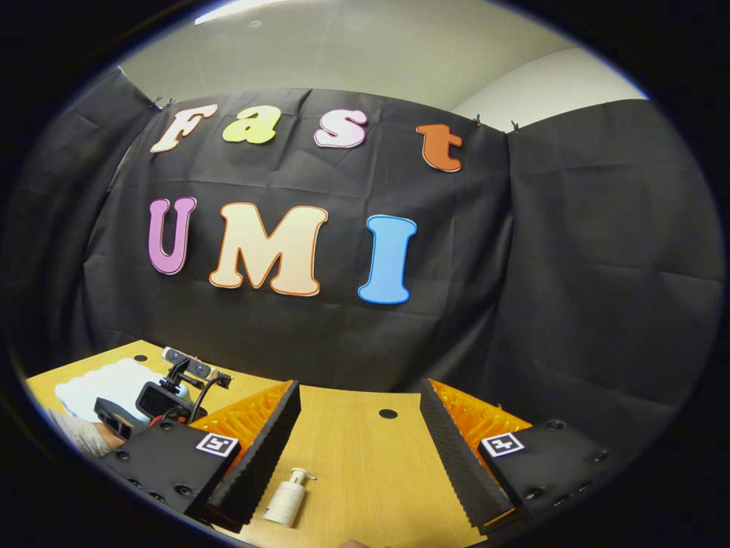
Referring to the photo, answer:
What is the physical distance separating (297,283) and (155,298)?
57.5 cm

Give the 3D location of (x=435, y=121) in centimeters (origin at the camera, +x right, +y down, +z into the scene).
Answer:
(30.4, -75.0, 81.5)

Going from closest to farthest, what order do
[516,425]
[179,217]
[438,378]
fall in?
1. [516,425]
2. [179,217]
3. [438,378]

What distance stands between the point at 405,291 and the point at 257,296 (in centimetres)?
46.4

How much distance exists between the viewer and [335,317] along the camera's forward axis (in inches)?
28.55

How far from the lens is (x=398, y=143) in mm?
787

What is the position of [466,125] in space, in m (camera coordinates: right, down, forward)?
(0.461, -0.771, 0.828)

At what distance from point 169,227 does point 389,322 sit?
2.826 feet

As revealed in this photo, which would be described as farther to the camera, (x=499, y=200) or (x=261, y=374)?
(x=499, y=200)

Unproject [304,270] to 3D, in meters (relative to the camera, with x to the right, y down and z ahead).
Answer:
(-0.182, -0.012, 0.716)

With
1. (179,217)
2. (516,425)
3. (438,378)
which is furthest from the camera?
(438,378)

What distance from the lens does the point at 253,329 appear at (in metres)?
0.694

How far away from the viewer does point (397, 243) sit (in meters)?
0.754

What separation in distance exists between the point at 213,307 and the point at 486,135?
53.09 inches

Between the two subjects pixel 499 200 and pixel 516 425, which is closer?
pixel 516 425

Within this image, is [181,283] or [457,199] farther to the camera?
[457,199]

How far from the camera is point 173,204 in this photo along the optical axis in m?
0.639

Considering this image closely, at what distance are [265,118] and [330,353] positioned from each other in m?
1.043

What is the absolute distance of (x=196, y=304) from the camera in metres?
0.658

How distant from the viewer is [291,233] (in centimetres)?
71.7

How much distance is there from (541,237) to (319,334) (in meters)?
0.830

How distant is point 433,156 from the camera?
797 mm

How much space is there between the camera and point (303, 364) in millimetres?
716
